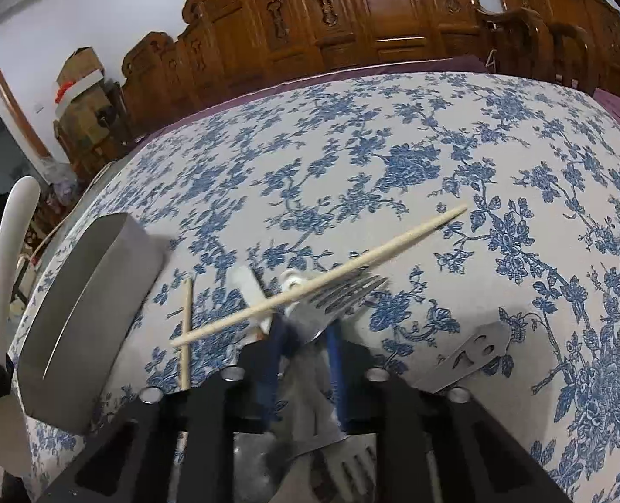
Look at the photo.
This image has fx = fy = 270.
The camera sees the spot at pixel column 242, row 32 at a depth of 899 millimetres.
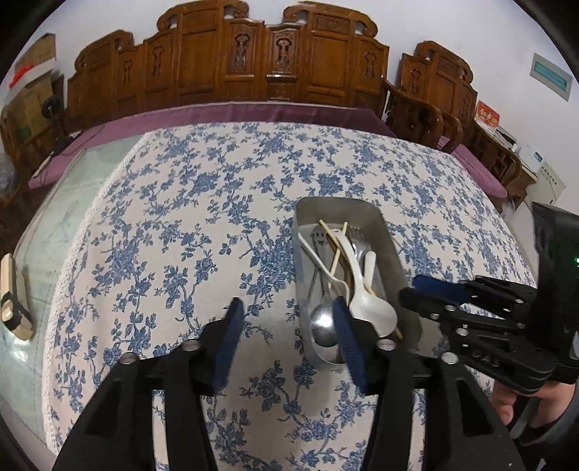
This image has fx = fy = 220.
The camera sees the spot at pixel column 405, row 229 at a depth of 352 millimetres.
